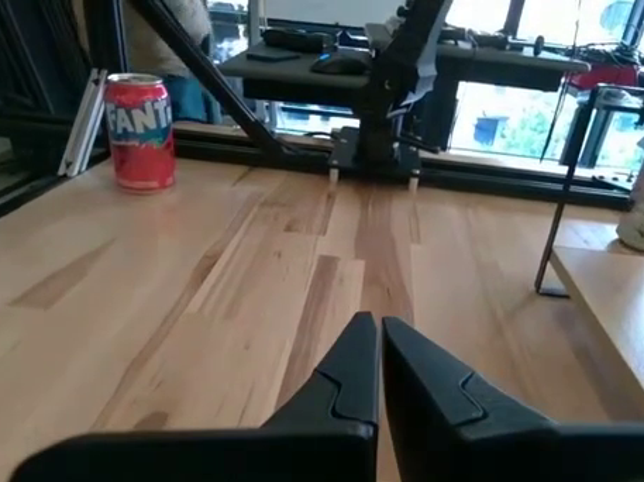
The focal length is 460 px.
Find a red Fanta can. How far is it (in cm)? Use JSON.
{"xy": [137, 100], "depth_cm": 46.8}
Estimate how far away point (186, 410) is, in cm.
26.6
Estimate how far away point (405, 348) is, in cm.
8.3
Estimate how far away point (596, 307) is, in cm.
32.3
